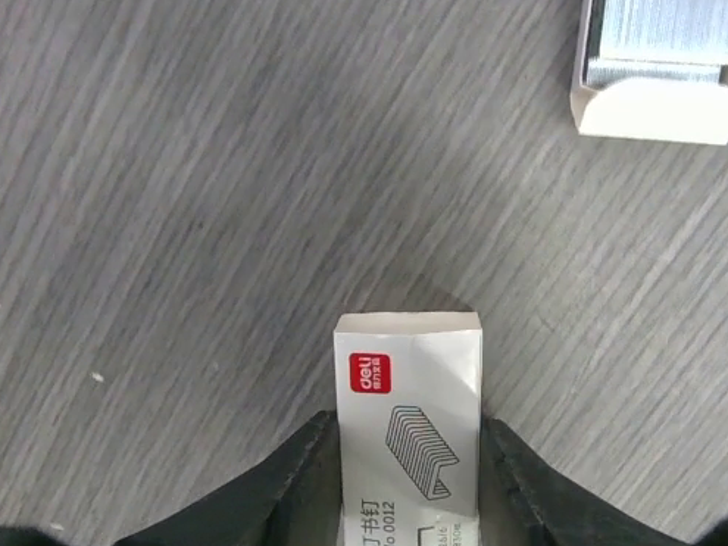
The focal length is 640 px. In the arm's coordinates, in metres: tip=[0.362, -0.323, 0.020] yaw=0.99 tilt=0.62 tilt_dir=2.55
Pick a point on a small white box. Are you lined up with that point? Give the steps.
Small white box: pixel (408, 352)
Going straight down, the gripper lands at: (408, 424)
Gap right in the image ≈ 0.001 m
Gap up in the image ≈ 0.022 m
Image right, in the arm's axes = (cos(yaw), sin(yaw)) = (cos(0.99), sin(0.99)) = (0.549, 0.836)
Image up, in the arm's axes = (-sin(yaw), cos(yaw)) = (-0.836, 0.549)
Move = gap right · image right + gap up · image up = 0.001 · (0.549, 0.836) + 0.022 · (-0.836, 0.549) = (-0.018, 0.013) m
New position = tip + move = (0.362, -0.323) + (-0.018, 0.013) = (0.344, -0.310) m
Length of the move = √((-0.018)² + 0.013²) = 0.022 m
Lined up (within 0.02 m)? 0.022 ≥ 0.02, so no
